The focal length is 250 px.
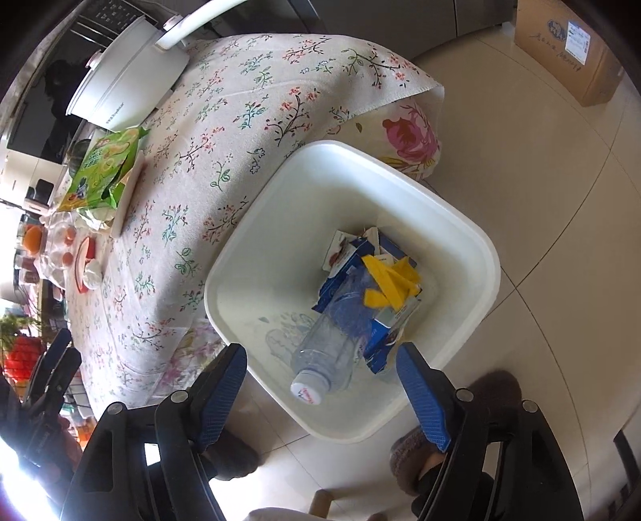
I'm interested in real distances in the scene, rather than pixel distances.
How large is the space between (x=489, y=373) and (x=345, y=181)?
1.330ft

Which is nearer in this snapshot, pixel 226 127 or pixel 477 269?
pixel 477 269

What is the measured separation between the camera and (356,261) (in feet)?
1.177

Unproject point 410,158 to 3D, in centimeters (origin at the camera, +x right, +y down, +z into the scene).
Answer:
(11.4, -16.0, 27.6)

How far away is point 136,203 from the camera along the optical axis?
254 mm

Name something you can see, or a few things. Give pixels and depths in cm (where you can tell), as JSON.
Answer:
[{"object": "white bin", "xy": [480, 248], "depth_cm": 15.8}, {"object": "blue carton", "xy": [349, 261], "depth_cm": 36.1}, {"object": "clear plastic bottle", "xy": [333, 340]}, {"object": "yellow wrapper", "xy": [392, 281], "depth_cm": 28.9}]

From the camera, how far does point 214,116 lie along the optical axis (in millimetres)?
207

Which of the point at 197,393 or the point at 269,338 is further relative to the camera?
the point at 269,338

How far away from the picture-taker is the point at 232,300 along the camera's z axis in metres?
0.270

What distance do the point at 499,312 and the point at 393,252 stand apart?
0.227 m

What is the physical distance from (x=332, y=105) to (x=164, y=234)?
207 millimetres

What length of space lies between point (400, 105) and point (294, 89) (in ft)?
0.401

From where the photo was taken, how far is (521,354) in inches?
13.08

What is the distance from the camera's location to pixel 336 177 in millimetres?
253

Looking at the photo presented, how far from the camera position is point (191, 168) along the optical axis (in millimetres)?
207

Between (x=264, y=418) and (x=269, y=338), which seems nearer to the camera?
(x=269, y=338)

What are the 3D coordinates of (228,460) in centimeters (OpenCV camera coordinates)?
(-22.5, 42.8, 44.9)

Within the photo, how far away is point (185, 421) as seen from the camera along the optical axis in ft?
0.201
